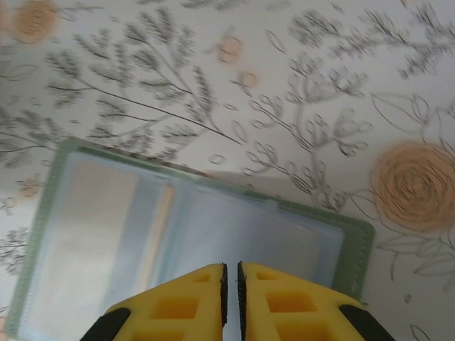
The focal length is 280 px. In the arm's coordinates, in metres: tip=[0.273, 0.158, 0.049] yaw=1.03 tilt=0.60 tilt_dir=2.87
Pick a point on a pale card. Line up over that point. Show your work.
Pale card: pixel (95, 224)
Spot straight below the gripper: (245, 258)
Gap right in the picture: about -0.077 m
Gap up in the picture: about 0.016 m
Picture right, in the arm's axes = (cos(yaw), sin(yaw)) = (cos(1.03), sin(1.03)) = (0.515, 0.857)
Picture up, in the arm's axes = (-sin(yaw), cos(yaw)) = (-0.857, 0.515)
Move = gap right * picture right + gap up * picture up = -0.077 * (0.515, 0.857) + 0.016 * (-0.857, 0.515) = (-0.053, -0.058) m
New position = tip + move = (0.273, 0.158) + (-0.053, -0.058) = (0.220, 0.100) m
Distance to move = sqrt((-0.053)^2 + (-0.058)^2) = 0.079 m
Lined up already (within 0.02 m)? 0.079 >= 0.02, so no
